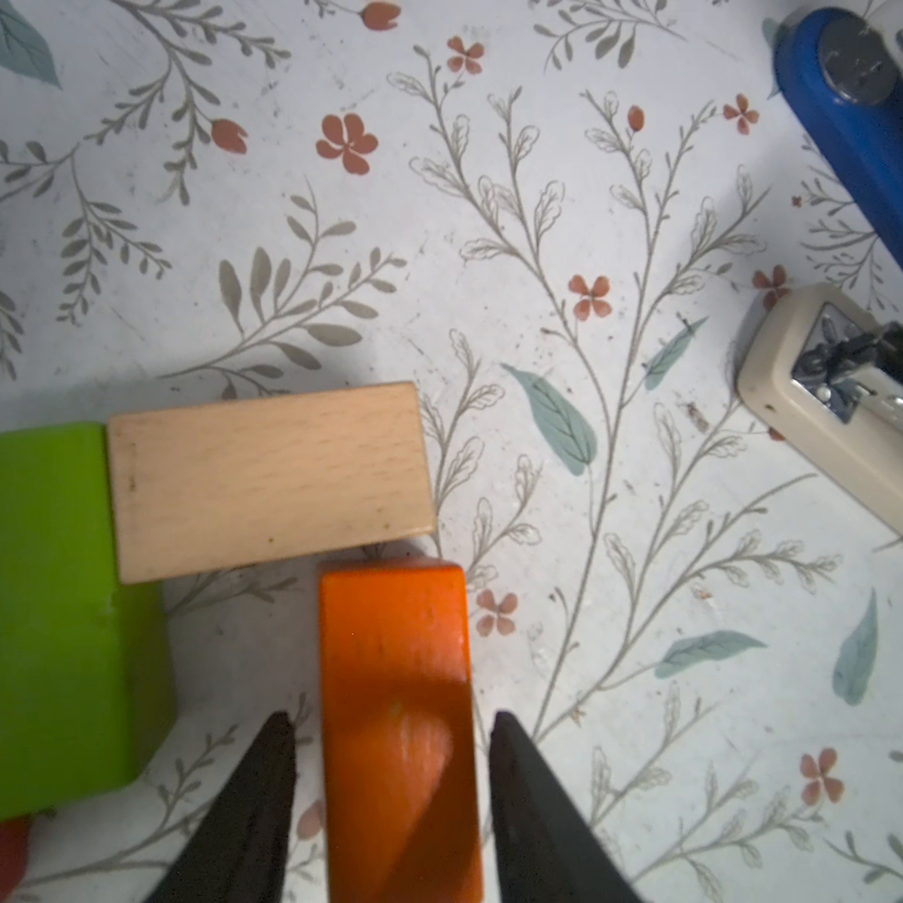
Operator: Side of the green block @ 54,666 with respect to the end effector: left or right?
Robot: Left.
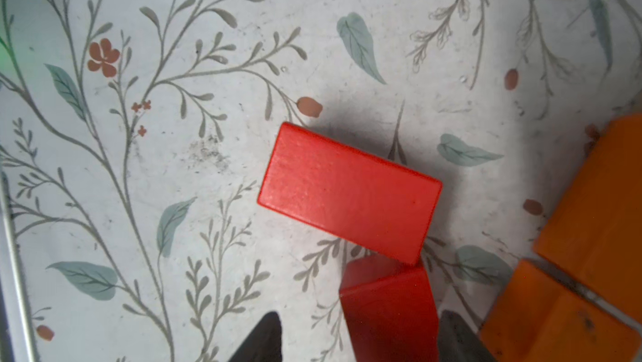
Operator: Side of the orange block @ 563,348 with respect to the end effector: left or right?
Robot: Right.
